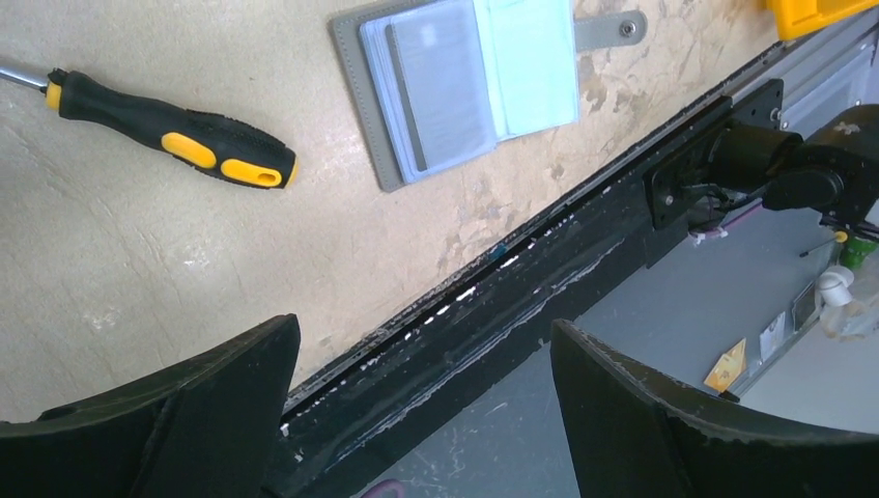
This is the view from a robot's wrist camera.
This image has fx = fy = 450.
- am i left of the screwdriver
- No.
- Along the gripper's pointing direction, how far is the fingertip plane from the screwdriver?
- Approximately 10cm.
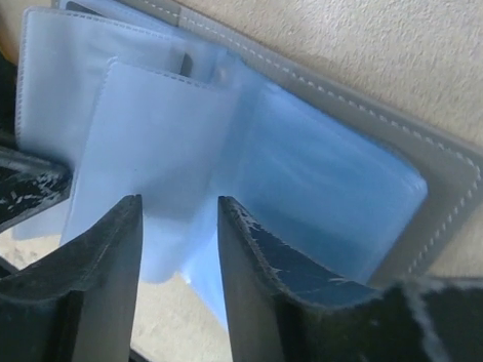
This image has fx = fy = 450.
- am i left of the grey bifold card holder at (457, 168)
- Yes.
